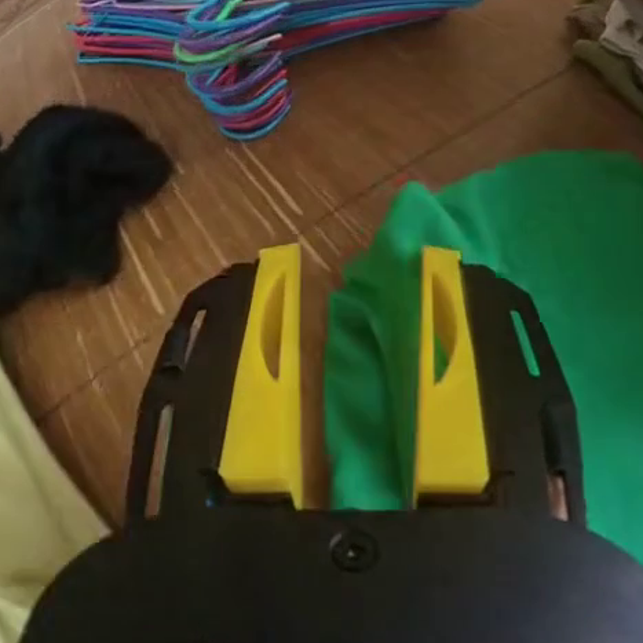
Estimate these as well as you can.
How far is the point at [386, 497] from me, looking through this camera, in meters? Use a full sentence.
Relative to the camera, the point at [386, 497] sits at a depth of 0.195m.
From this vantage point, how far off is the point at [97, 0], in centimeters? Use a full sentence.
The z-distance from the camera to the point at [97, 0] is 31.5cm.
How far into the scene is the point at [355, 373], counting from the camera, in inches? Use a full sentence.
In camera coordinates, the point at [355, 373] has a depth of 9.0in.
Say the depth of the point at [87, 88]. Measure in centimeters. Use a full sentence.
Relative to the camera, the point at [87, 88] sits at a depth of 36.9cm.
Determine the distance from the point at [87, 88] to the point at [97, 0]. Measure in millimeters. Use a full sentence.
Measured point to point, the point at [87, 88] and the point at [97, 0] are 110mm apart.
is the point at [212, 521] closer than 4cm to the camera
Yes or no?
No
